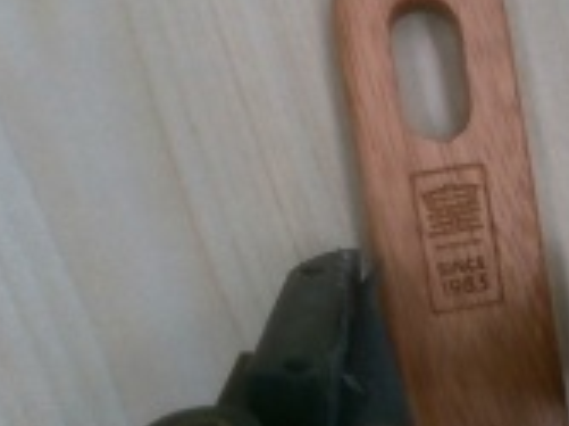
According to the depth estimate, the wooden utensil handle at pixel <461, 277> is 4.1 inches from the camera.
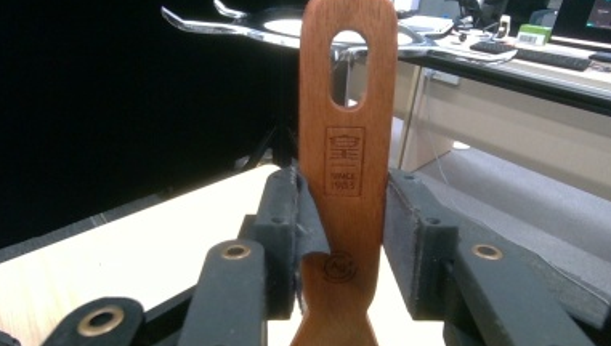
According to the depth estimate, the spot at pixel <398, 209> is 3.5 inches from the camera.
